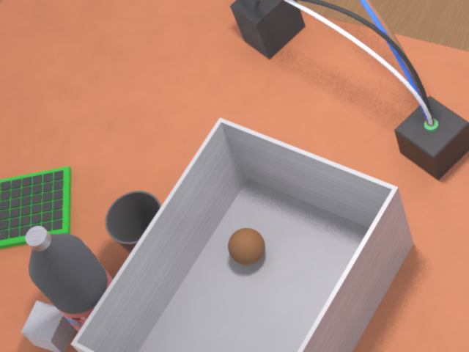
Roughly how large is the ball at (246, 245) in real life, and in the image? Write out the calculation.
Physical size ≈ 5.5 cm
Edge pixels: (246, 228), (246, 265)
Size in pixels = 265 - 228 = 37 px
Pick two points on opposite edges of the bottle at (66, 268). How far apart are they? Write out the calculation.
Physical size ≈ 8.5 cm
Edge pixels: (42, 291), (88, 248)
Size in pixels = √((88 - 42)² + (291 - 248)²) = 63 px
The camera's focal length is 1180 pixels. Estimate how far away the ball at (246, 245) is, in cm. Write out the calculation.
Depth = focal length × physical size / size in pixels = 1180 × 5.5 / 37 = 175.4 cm
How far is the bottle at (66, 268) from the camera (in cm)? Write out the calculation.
Depth = focal length × physical size / size in pixels = 1180 × 8.5 / 63 = 159.2 cm
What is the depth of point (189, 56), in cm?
205.3
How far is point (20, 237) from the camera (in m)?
1.933
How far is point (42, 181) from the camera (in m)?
1.979
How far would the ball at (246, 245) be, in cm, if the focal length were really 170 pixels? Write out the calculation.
Depth = focal length × physical size / size in pixels = 170 × 5.5 / 37 = 25.3 cm
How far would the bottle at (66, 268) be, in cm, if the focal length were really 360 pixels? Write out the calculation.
Depth = focal length × physical size / size in pixels = 360 × 8.5 / 63 = 48.6 cm
